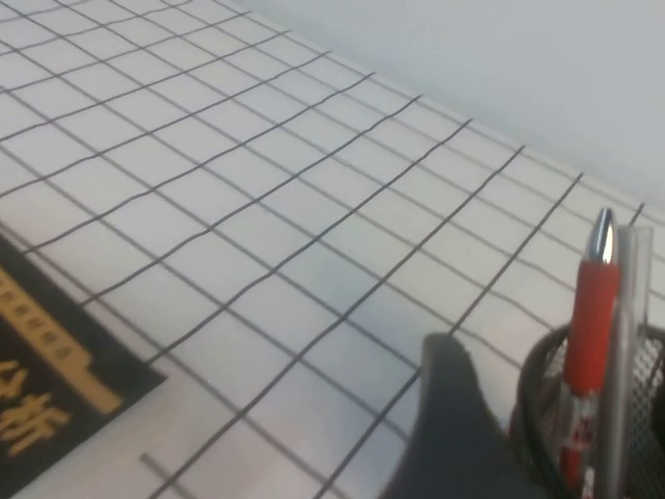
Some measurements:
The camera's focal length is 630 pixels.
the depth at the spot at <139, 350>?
28.2 cm.
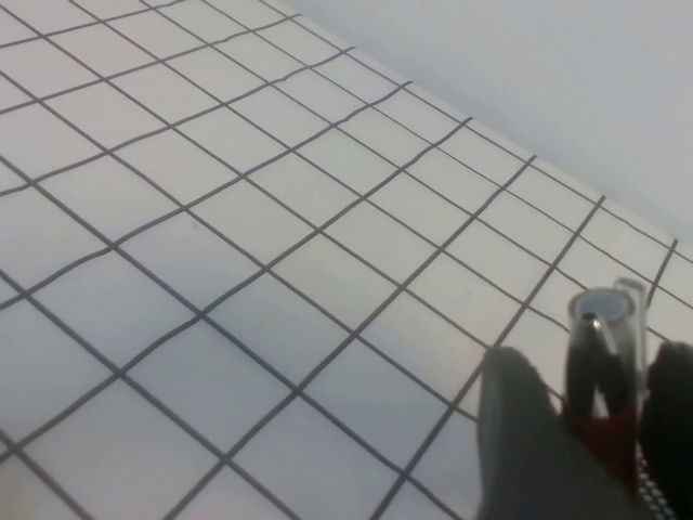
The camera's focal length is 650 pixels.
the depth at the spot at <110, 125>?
30.9 cm.
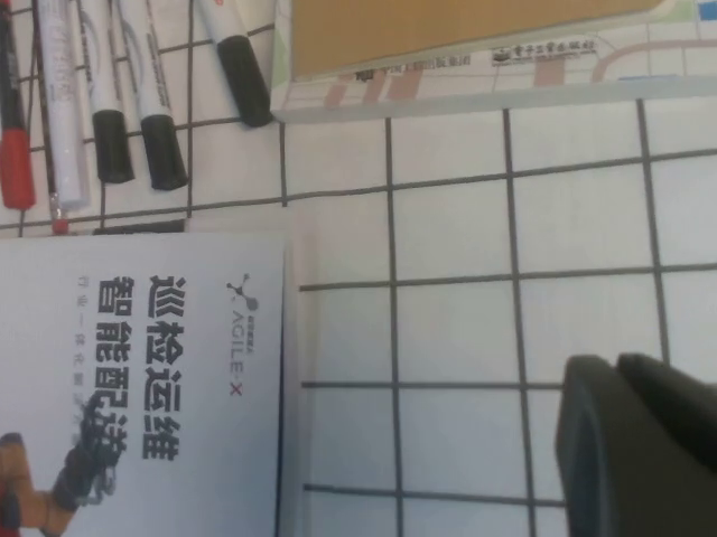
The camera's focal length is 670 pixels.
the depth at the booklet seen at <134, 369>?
30.4 cm.
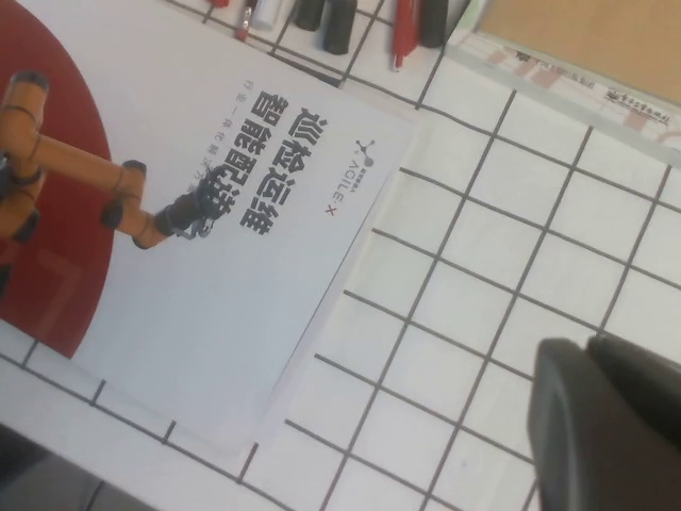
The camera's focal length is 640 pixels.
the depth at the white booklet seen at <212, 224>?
38.1 cm.
